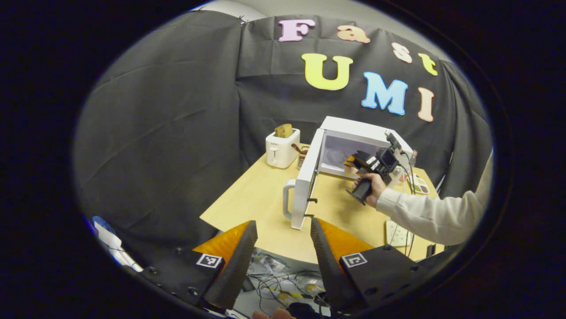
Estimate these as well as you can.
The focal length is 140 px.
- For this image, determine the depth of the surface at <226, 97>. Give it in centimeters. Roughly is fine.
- 85 cm
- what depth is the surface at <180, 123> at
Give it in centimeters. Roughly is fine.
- 60 cm
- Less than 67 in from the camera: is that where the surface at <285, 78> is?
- yes
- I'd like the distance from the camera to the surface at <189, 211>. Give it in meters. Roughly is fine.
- 0.75 m
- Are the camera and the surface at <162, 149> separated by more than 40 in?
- no
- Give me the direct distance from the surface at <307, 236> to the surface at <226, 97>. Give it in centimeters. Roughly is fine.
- 104 cm
